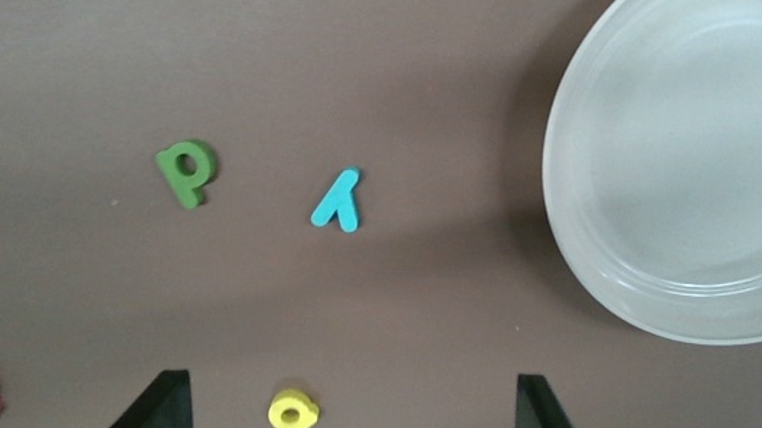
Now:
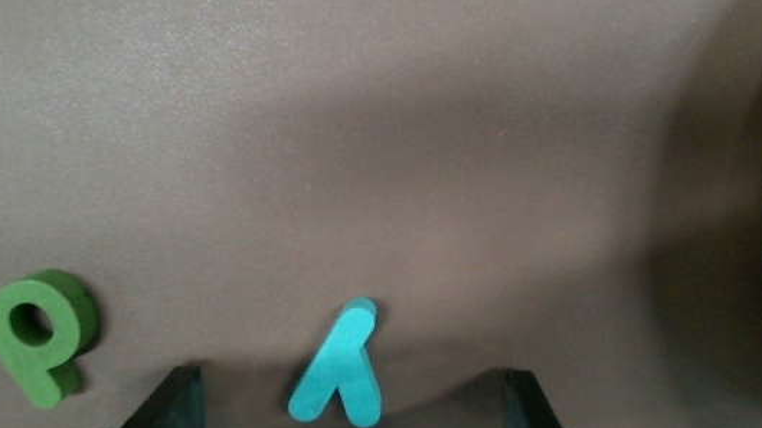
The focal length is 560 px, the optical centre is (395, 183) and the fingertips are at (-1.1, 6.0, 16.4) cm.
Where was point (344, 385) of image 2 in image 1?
[340, 209]
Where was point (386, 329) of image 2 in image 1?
[364, 183]
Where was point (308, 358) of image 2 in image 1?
[323, 193]
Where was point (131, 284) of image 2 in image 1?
[236, 149]
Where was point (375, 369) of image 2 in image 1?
[356, 203]
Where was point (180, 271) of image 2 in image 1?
[260, 144]
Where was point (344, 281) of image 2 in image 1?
[345, 156]
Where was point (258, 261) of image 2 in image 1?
[301, 142]
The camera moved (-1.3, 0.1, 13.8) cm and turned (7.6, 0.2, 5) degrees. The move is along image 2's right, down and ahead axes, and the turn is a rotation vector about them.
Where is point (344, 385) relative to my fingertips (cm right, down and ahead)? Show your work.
In image 1: (340, 209)
Lens distortion: small
Without the rotation = (340, 209) rotated by (-7.6, -0.2, -5) degrees = (343, 289)
Disparity in y = 289 - 385 = -96 px
Pixels from centre = 289 - 183 = 106 px
Depth = (focal length * move down - pixels from centre * move ahead) / disparity = (560 * 0.1 - 106 * 13.8) / (-96) = (56 - 1462.8) / (-96) = -1406.8 / (-96) = 14.7 cm
Right of the camera = (x - centre x) * depth / focal length = (344 - 395) * 14.7 / 560 = -1.3 cm
Down from the camera = (y - centre y) * depth / focal length = (385 - 183) * 14.7 / 560 = 5.3 cm
Offset = (right, down, depth) - fingertips = (-1.3, 5.3, 14.7) - (-1.1, 6.0, 16.4) = (-0.2, -0.7, -1.7) cm
Would the fingertips close on that exact spot? yes
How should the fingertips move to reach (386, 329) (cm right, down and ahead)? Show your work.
In image 1: (364, 183)
Lens distortion: small
Without the rotation = (364, 183) rotated by (-7.6, -0.2, -5) degrees = (365, 260)
Disparity in y = 260 - 329 = -69 px
Pixels from centre = 260 - 183 = 77 px
Depth = (focal length * move down - pixels from centre * move ahead) / disparity = (560 * 0.1 - 77 * 13.8) / (-69) = (56 - 1062.6) / (-69) = -1006.6 / (-69) = 14.6 cm
Right of the camera = (x - centre x) * depth / focal length = (386 - 395) * 14.6 / 560 = -0.2 cm
Down from the camera = (y - centre y) * depth / focal length = (329 - 183) * 14.6 / 560 = 3.8 cm
Offset = (right, down, depth) - fingertips = (-0.2, 3.8, 14.6) - (-1.1, 6.0, 16.4) = (0.9, -2.2, -1.8) cm
Would the fingertips close on that exact spot? no
